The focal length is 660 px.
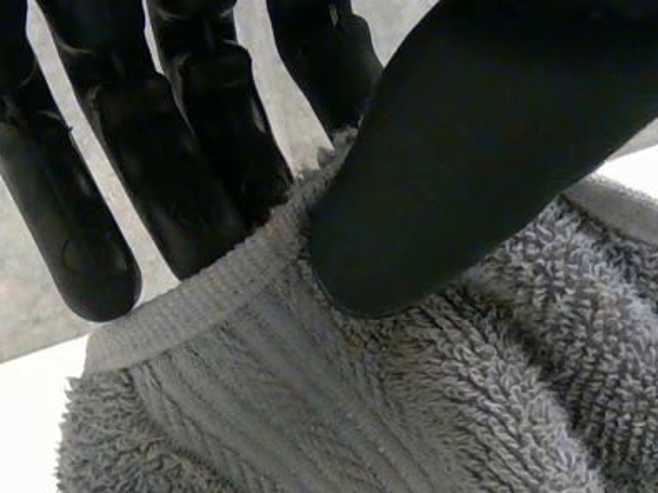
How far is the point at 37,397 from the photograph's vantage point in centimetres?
49.8

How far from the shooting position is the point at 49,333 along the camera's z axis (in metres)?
0.611

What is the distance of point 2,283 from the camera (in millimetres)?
588

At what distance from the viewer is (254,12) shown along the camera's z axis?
63.3cm

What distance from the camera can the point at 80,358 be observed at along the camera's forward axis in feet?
1.841

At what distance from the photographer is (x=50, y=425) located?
1.450 feet

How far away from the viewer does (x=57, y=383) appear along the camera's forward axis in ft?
1.696
